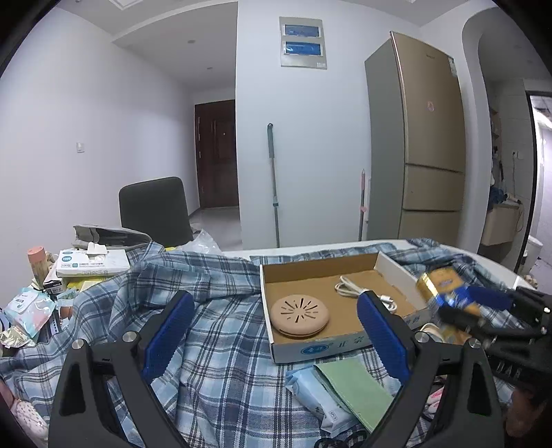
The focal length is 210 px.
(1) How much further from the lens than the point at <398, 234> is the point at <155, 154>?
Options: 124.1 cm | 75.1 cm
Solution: 124.1 cm
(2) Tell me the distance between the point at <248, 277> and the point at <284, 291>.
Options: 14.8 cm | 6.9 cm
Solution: 6.9 cm
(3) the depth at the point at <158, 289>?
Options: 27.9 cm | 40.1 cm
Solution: 27.9 cm
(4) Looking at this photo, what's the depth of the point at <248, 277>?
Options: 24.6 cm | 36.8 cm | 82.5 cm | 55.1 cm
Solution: 36.8 cm
